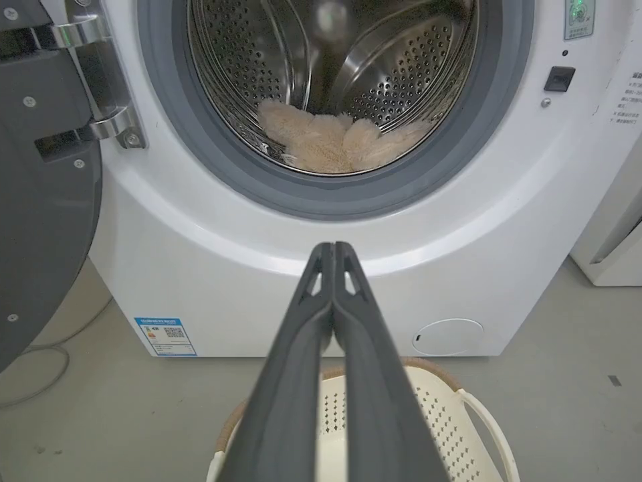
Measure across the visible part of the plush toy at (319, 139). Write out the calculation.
Physical span ≈ 20.4 cm
Opposite edges: (265, 132), (404, 152)
Span in the image = √((404 - 265)² + (152 - 132)²) = 140 px
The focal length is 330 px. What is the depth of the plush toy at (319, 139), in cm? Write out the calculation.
Depth = focal length × physical span / span in the image = 330 × 20.4 / 140 = 48.1 cm
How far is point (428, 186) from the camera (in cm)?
36.7
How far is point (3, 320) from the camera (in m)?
0.280
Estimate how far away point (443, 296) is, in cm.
46.2
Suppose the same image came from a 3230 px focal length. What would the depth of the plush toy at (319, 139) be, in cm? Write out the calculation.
Depth = focal length × physical span / span in the image = 3230 × 20.4 / 140 = 470.7 cm
